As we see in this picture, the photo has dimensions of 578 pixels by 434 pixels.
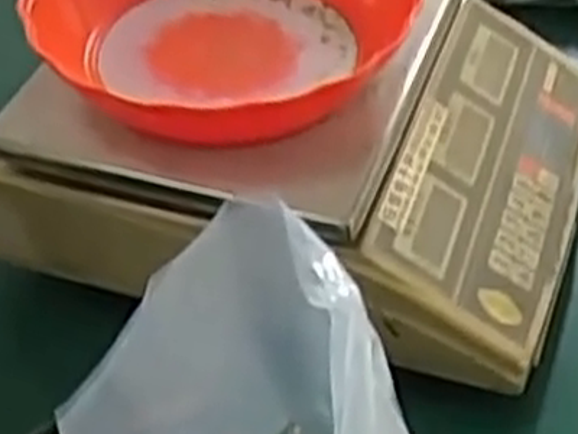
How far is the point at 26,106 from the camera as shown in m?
0.583

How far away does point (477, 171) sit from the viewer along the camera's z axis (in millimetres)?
614

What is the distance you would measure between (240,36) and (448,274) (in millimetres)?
186

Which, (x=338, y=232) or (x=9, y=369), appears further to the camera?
(x=9, y=369)

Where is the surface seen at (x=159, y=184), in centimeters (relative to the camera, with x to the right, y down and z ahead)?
(-6.6, -1.7, 55.4)

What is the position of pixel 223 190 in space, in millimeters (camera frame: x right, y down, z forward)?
(-33, -13, 540)

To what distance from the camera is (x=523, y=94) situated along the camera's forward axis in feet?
2.187

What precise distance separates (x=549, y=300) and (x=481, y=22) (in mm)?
209

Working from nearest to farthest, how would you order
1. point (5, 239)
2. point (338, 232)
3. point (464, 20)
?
point (338, 232) → point (5, 239) → point (464, 20)

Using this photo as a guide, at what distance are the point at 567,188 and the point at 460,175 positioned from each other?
0.221 feet

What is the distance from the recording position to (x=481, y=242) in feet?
1.901

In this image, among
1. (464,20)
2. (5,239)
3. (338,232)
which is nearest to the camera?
(338,232)

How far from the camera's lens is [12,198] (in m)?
0.590

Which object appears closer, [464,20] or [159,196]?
[159,196]

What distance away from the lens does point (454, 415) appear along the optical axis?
1.893 ft

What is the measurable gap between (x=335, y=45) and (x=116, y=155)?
0.145m

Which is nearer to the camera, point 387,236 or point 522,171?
point 387,236

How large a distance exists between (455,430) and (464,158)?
15.2cm

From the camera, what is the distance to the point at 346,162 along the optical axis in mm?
558

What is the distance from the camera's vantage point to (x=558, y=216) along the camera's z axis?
0.621 metres

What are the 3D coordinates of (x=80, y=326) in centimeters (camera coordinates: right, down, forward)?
(-11.8, 6.2, 61.1)

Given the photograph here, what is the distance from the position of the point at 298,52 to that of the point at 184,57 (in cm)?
6.5

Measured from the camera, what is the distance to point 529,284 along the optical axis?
57.5 centimetres
